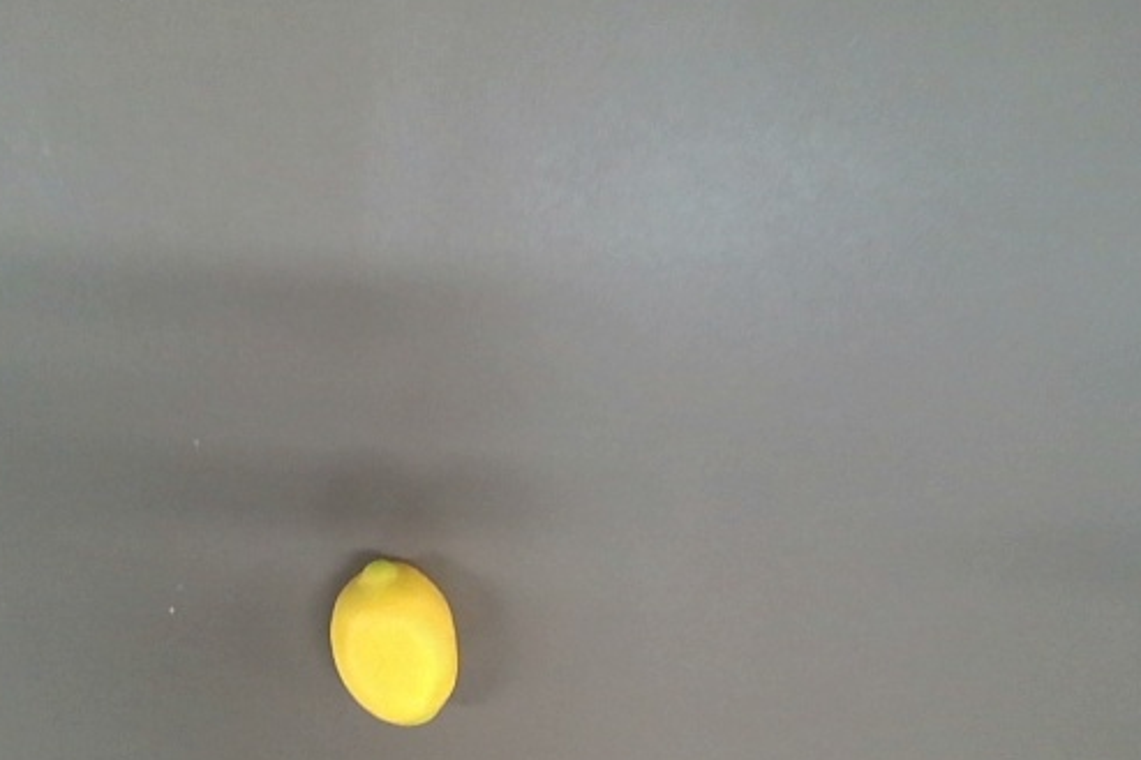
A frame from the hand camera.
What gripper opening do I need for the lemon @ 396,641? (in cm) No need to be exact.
7cm
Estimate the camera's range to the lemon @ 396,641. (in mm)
444mm
